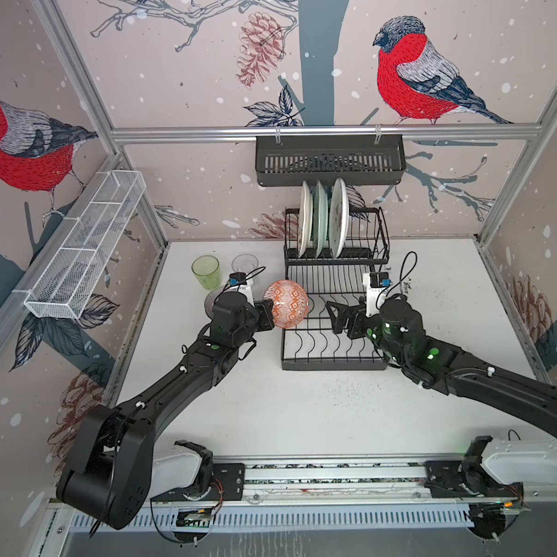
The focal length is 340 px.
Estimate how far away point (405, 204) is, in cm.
116.9
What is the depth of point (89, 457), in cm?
41.9
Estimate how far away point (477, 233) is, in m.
1.26
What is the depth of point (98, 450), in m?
0.46
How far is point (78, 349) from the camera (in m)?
0.83
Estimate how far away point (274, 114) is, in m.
0.94
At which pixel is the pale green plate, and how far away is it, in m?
(320, 207), 0.779 m
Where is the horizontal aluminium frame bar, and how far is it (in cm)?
(118, 133), 94.4 cm
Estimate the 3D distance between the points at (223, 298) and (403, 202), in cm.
76.2
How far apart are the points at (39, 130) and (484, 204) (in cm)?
127.6
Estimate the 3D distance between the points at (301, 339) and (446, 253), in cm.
63.0
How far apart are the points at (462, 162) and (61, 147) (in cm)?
109.1
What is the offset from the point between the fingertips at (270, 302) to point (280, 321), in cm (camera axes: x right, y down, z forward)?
2.6, 4.6, -2.8
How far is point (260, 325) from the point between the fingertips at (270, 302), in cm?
10.5
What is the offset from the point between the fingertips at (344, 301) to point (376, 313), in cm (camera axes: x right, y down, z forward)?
5.5, 1.6, -8.9
